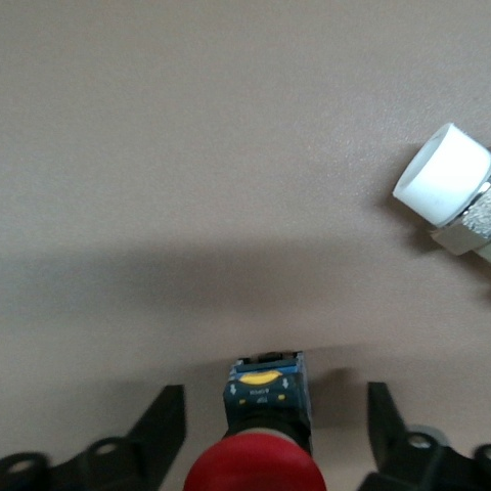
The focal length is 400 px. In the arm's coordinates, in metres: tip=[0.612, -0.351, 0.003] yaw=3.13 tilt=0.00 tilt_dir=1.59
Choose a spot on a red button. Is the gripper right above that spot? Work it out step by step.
Red button: pixel (253, 466)
Spot straight below the gripper: (278, 387)
Error right in the picture ~ -0.001 m
Error up in the picture ~ 0.014 m (measured in the arm's xy plane; from this camera angle, the point appears below the landing spot)
Picture right, in the arm's axes = (cos(yaw), sin(yaw)) = (cos(3.13), sin(3.13)) = (-1.000, 0.012)
Picture up, in the arm's axes = (-sin(yaw), cos(yaw)) = (-0.012, -1.000)
Move = error right * picture right + error up * picture up = -0.001 * (-1.000, 0.012) + 0.014 * (-0.012, -1.000) = (0.001, -0.014) m
New position = tip + move = (0.612, -0.351) + (0.001, -0.014) = (0.613, -0.365) m
Distance to move = sqrt(0.001**2 + (-0.014)**2) = 0.014 m
Lined up (within 0.02 m)? 0.014 < 0.02, so yes
